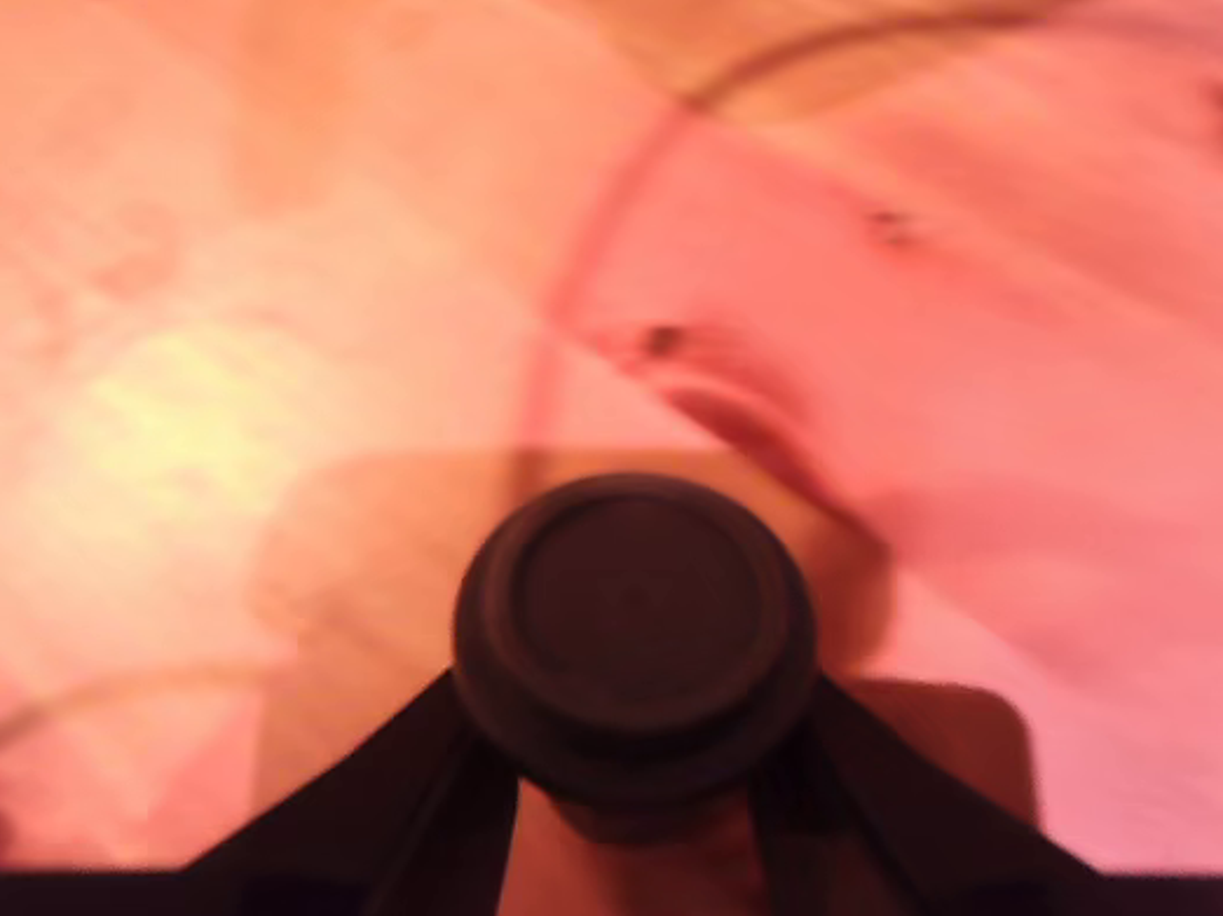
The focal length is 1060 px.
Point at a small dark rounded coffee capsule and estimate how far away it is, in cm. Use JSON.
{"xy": [636, 629], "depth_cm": 8.5}
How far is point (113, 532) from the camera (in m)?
0.163
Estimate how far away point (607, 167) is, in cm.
17.4
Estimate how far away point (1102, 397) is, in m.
0.148
